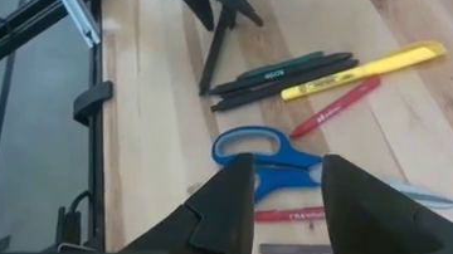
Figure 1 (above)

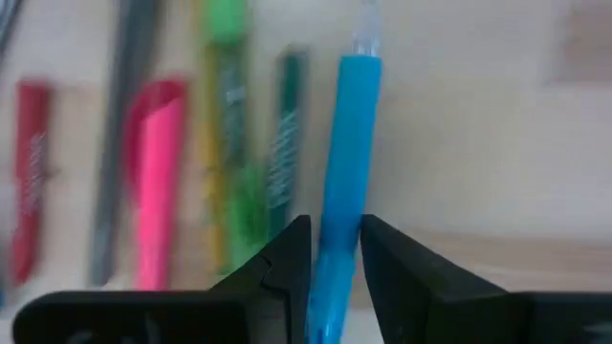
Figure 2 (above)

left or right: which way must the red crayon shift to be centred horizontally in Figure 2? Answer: right
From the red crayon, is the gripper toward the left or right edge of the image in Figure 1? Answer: left
